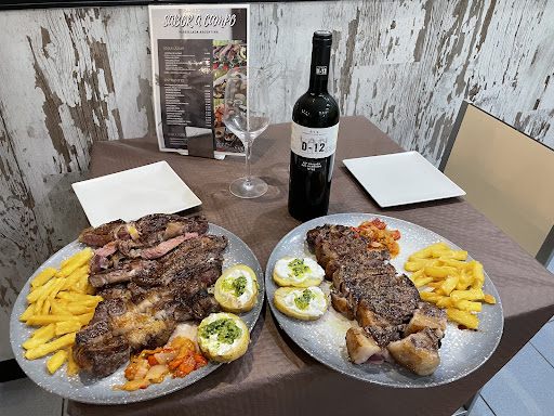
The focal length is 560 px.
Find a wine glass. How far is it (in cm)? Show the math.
Pixel: (247, 120)
Opposite edges: (245, 66), (248, 197)
Apparent size = sqrt((248 - 245)^2 + (197 - 66)^2) = 131 px
Actual size ≈ 22.5 cm
Distance from the camera = focal length * actual size / apparent size = 560 * 22.5 / 131 = 96.2 cm
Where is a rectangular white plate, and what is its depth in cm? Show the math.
Pixel: (134, 194)
Opposite edges: (79, 199), (189, 189)
Apparent size = sqrt((189 - 79)^2 + (199 - 189)^2) = 110 px
Actual size ≈ 19.2 cm
Distance from the camera = focal length * actual size / apparent size = 560 * 19.2 / 110 = 97.7 cm
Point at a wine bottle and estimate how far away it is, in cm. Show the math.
Pixel: (313, 139)
Opposite edges: (306, 219), (324, 30)
Apparent size = sqrt((324 - 306)^2 + (219 - 30)^2) = 190 px
Actual size ≈ 28.6 cm
Distance from the camera = focal length * actual size / apparent size = 560 * 28.6 / 190 = 84.3 cm
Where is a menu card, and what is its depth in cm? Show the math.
Pixel: (196, 74)
Opposite edges: (190, 154), (199, 4)
Apparent size = sqrt((199 - 190)^2 + (154 - 4)^2) = 150 px
Actual size ≈ 27.9 cm
Distance from the camera = focal length * actual size / apparent size = 560 * 27.9 / 150 = 104.2 cm
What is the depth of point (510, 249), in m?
0.914
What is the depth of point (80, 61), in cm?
110.1
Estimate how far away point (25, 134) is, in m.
1.130
